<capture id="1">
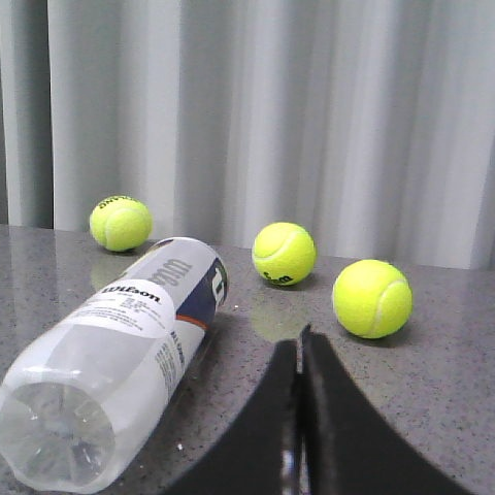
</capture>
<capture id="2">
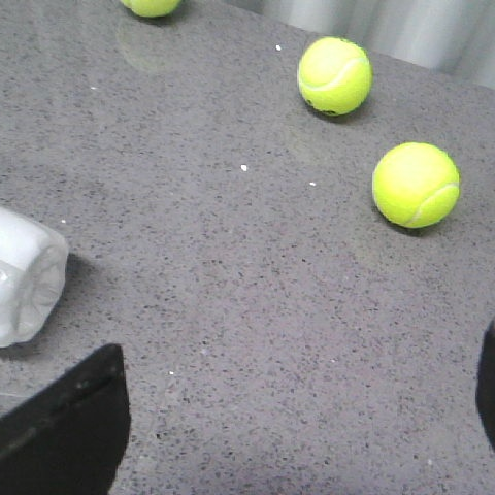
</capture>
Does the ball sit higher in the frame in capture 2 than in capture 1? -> yes
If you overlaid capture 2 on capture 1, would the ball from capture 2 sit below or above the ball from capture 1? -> above
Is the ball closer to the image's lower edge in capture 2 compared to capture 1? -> no
